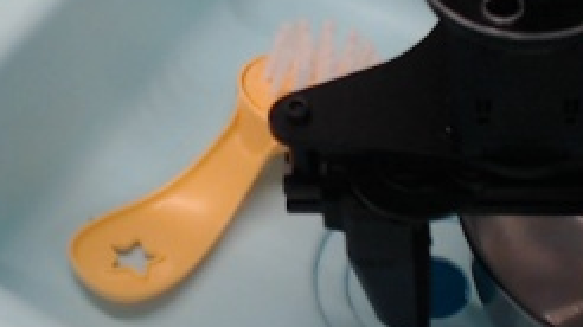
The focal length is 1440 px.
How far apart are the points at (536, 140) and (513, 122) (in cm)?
0.7
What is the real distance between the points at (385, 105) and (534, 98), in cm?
3.6
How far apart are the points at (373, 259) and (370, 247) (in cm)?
0.4
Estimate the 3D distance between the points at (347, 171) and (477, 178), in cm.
2.7
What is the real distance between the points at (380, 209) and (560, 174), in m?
0.04
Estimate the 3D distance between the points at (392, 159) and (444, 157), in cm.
2.0
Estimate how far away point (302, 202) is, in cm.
31.0
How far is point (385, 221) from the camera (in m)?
0.30
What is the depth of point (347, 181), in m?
0.30
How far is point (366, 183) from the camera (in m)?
0.30
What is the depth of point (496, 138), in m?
0.28
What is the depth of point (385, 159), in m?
0.30
